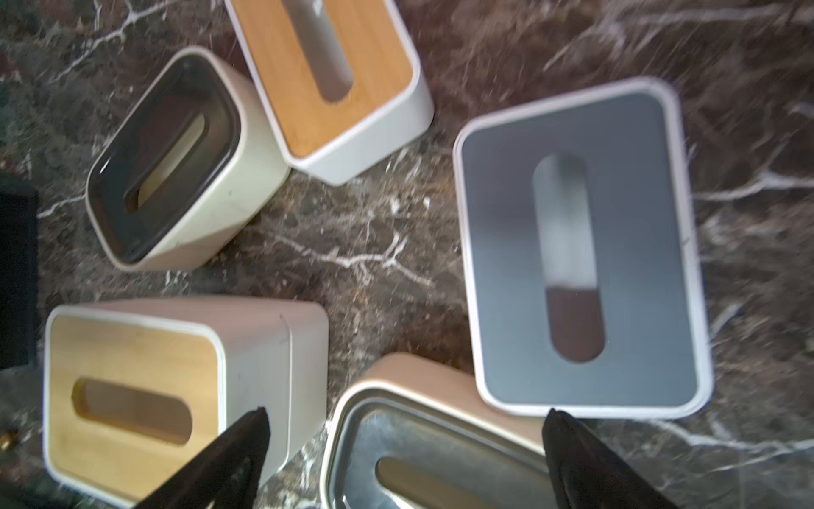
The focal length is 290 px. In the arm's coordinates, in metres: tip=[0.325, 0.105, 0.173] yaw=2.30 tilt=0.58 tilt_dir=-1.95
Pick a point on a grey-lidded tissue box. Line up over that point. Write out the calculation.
Grey-lidded tissue box: pixel (575, 138)
Where the gripper would land: (457, 332)
Offset right in the image ≈ 0.079 m
Offset up in the image ≈ 0.126 m
Image right, in the arm's axes = (cos(yaw), sin(yaw)) = (cos(2.30), sin(2.30)) = (-0.666, 0.746)
Image up, in the arm's axes = (-sin(yaw), cos(yaw)) = (-0.746, -0.666)
Move = offset right * image right + offset up * image up = 0.079 * (-0.666, 0.746) + 0.126 * (-0.746, -0.666) = (-0.147, -0.025) m
New position = tip + move = (0.325, 0.105) + (-0.147, -0.025) = (0.178, 0.080) m
Distance to move = sqrt((-0.147)^2 + (-0.025)^2) = 0.149 m
Lined up to begin with (within 0.02 m)? 0.149 >= 0.02, so no
